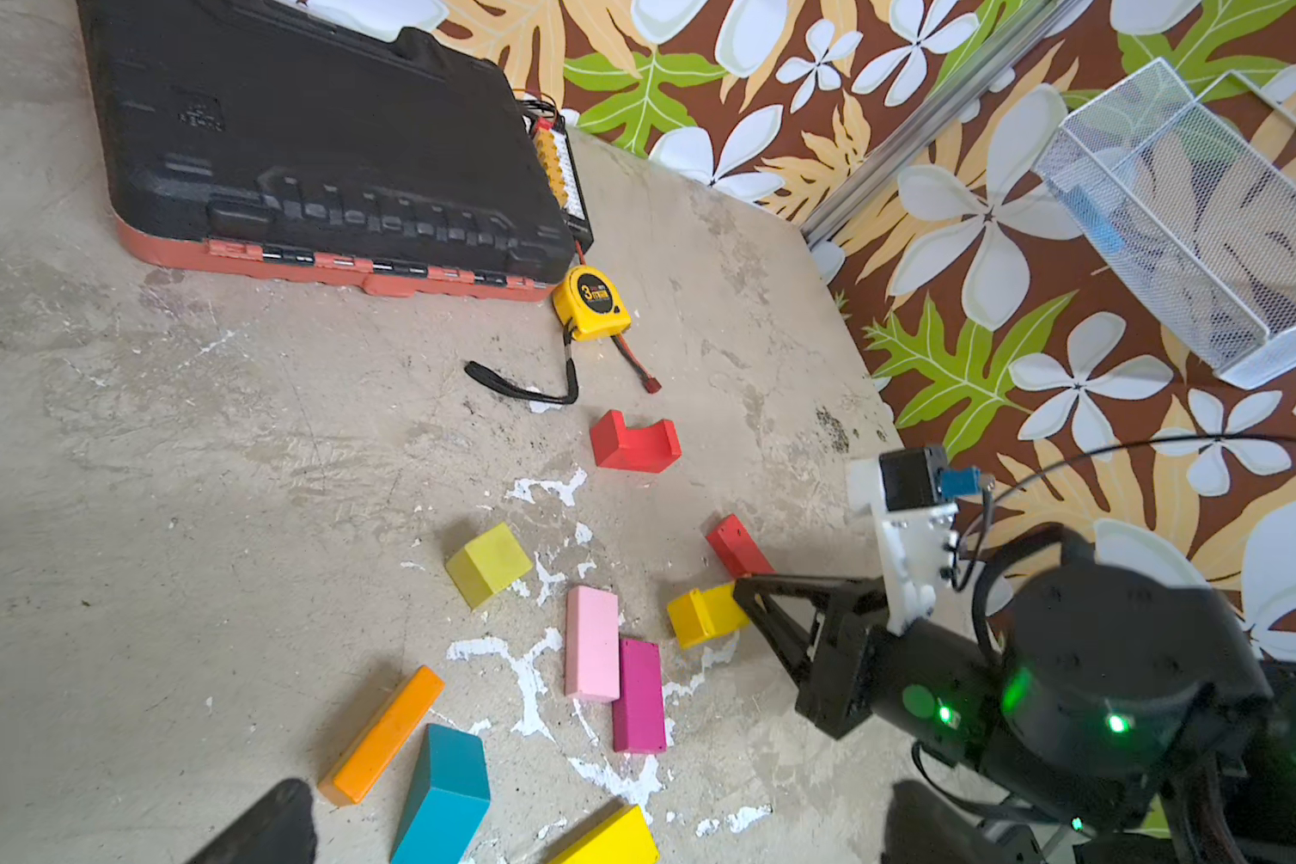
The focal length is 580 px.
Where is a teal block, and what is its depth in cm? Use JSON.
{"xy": [445, 808], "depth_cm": 25.5}
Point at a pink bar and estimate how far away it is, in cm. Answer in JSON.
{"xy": [595, 608], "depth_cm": 35.5}
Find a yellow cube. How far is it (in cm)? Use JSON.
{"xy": [606, 862], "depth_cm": 29.4}
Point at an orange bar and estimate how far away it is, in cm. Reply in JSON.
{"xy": [365, 762], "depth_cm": 24.1}
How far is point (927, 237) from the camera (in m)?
0.799
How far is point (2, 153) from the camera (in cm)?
28.5
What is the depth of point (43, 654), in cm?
22.1
